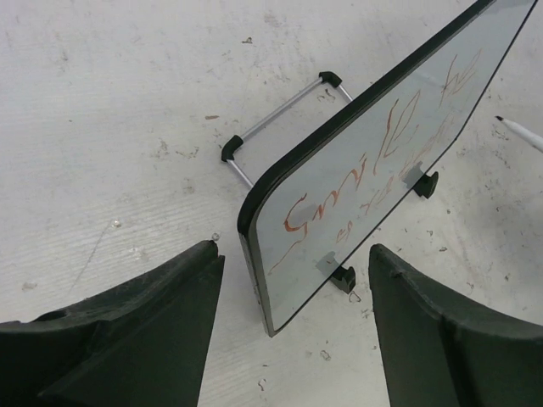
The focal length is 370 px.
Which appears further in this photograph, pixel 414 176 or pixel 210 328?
pixel 414 176

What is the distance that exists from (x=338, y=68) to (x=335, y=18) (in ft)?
0.206

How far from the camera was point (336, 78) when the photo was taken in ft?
1.264

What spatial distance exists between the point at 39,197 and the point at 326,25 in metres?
0.322

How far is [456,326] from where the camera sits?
0.207 feet

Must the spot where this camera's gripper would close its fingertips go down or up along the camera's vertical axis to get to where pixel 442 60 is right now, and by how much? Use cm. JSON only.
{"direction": "up", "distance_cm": 9.1}

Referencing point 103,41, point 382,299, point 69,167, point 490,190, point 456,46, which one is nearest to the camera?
point 382,299

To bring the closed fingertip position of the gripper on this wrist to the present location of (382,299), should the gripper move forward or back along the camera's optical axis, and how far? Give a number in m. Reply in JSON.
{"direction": "back", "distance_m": 0.033}

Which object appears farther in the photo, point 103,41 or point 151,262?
point 103,41

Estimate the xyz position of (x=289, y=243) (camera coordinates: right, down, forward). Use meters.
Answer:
(0.009, 0.020, 0.181)

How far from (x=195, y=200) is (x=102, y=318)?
0.252m

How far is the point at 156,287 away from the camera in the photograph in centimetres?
9.7

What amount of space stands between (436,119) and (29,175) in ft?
1.000

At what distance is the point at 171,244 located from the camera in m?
0.310

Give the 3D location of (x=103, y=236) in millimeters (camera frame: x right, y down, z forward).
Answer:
(-129, 26, 297)

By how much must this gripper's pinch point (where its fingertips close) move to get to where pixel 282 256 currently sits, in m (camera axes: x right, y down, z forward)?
(-0.003, 0.008, 0.036)

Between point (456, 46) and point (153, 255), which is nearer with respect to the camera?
point (456, 46)

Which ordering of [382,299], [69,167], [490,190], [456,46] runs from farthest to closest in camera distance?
[490,190]
[69,167]
[456,46]
[382,299]

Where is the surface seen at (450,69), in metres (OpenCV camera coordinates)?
(0.103, -0.077, 0.202)

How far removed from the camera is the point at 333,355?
32.8 centimetres

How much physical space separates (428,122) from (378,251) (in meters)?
0.153

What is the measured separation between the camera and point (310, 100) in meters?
0.375

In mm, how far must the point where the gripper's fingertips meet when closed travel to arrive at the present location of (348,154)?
50

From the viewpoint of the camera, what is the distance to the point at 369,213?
279 mm

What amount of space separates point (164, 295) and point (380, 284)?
69 mm

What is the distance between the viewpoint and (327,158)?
0.484 ft

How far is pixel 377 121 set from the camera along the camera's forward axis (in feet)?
0.538
